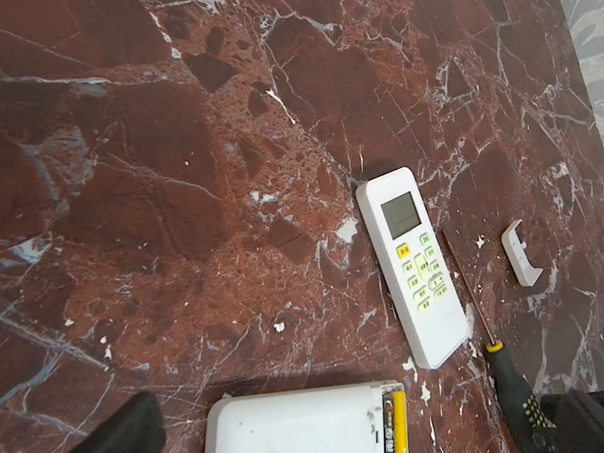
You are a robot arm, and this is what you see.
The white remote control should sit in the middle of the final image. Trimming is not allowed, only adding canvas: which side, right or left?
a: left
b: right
b
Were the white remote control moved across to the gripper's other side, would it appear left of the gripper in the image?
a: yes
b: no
a
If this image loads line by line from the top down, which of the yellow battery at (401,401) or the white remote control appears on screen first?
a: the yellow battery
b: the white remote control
b
